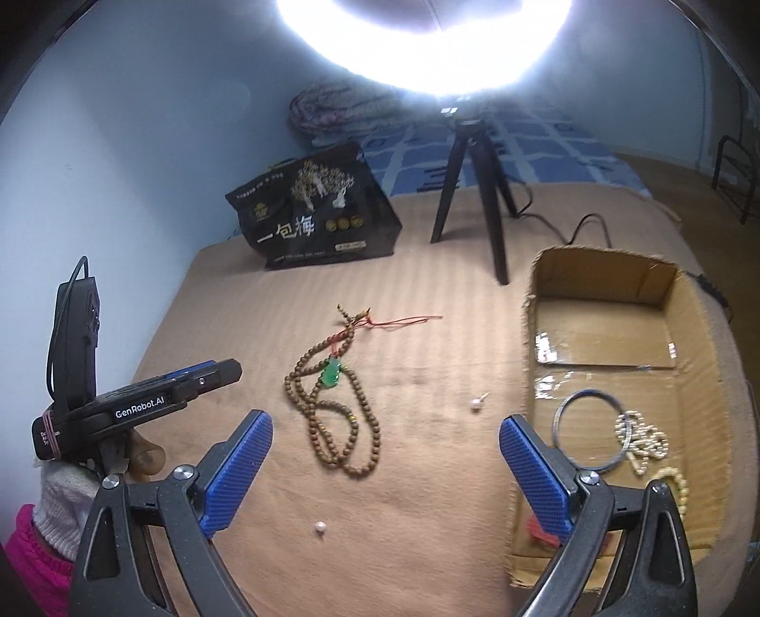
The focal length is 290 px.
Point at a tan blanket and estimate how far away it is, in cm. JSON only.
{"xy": [415, 538], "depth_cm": 18.2}
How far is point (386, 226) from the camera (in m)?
0.368
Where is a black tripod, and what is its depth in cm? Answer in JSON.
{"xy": [487, 163], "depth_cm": 24.8}
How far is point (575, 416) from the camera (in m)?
0.192
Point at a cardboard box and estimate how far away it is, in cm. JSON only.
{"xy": [616, 322], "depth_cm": 22.0}
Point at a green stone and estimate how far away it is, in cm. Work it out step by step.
Location: (328, 376)
Edges: (327, 388), (333, 357)
Size in the image = sqrt((333 - 327)^2 + (388 - 357)^2) = 32 px
Real size: about 3.3 cm
Depth = focal length * real size / size in the image = 290 * 3.3 / 32 = 29.9 cm
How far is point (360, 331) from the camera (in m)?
0.325
